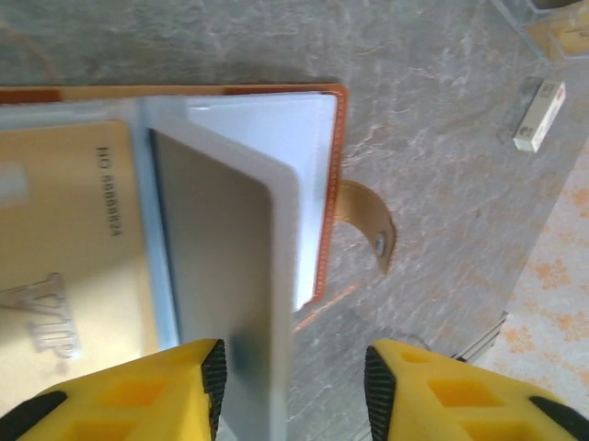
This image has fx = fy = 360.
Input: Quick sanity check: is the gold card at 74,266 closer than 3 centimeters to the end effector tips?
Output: No
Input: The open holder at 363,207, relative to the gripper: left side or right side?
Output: Right
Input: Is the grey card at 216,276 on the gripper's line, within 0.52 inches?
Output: No
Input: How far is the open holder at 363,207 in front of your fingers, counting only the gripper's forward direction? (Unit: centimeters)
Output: 7.9 centimeters
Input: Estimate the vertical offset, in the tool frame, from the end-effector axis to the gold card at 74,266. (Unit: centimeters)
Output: Up by 2.1 centimeters
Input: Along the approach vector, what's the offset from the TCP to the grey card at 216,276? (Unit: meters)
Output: 0.007 meters
